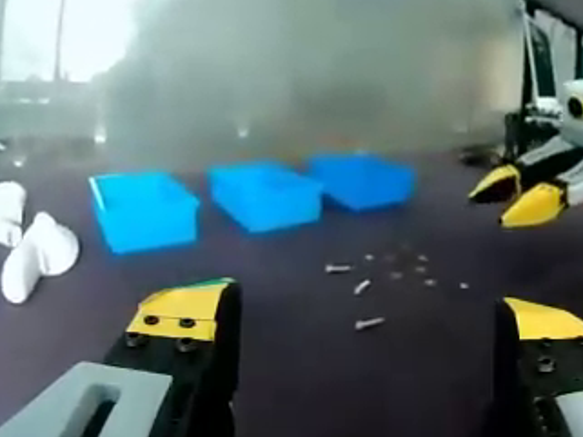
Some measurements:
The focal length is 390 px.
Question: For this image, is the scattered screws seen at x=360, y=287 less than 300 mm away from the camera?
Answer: No

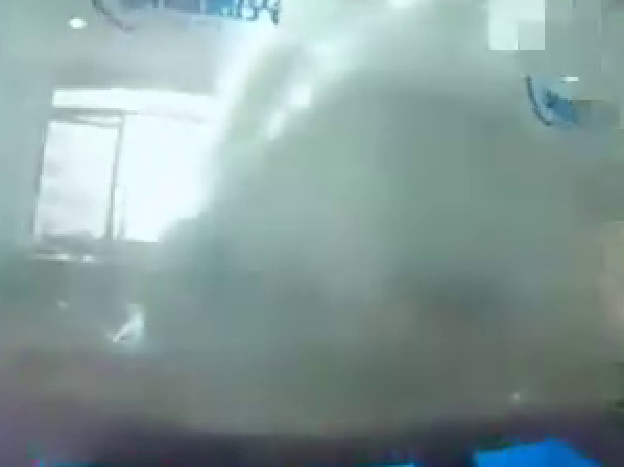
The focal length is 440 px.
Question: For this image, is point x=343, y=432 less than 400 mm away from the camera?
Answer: No

